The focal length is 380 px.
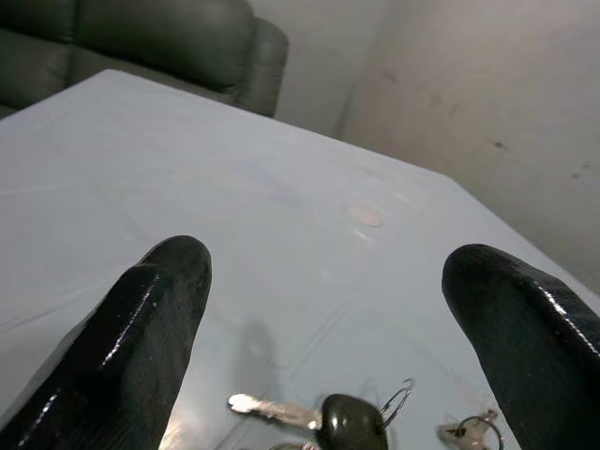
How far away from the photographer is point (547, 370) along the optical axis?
0.065 m

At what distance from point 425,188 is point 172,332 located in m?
0.757

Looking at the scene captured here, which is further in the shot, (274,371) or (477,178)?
(477,178)

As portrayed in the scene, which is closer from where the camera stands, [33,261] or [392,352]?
[33,261]

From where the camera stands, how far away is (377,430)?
18.6 cm

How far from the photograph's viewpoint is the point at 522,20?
90.8 centimetres

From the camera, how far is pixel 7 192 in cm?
26.1

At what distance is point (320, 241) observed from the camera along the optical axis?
371mm

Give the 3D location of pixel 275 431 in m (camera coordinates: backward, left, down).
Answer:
(-0.174, 0.014, 0.097)

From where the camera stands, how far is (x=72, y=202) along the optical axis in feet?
0.914

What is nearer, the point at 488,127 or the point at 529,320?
the point at 529,320

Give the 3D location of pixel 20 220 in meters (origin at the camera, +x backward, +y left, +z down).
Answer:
(-0.240, 0.184, -0.002)

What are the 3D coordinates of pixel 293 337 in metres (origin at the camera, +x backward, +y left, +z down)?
(-0.236, 0.007, 0.071)

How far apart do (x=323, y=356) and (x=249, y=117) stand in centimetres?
58.1

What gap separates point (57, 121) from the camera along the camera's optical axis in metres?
0.396

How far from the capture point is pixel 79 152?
35.2cm

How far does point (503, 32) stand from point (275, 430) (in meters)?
1.091

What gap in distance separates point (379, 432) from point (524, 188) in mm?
831

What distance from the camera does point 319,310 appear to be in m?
0.271

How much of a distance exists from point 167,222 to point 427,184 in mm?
627

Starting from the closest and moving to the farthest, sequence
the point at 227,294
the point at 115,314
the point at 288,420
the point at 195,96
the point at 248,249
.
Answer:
the point at 115,314 → the point at 288,420 → the point at 227,294 → the point at 248,249 → the point at 195,96

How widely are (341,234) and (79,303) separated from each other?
0.261m

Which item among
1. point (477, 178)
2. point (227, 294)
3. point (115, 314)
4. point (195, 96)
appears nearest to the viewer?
point (115, 314)
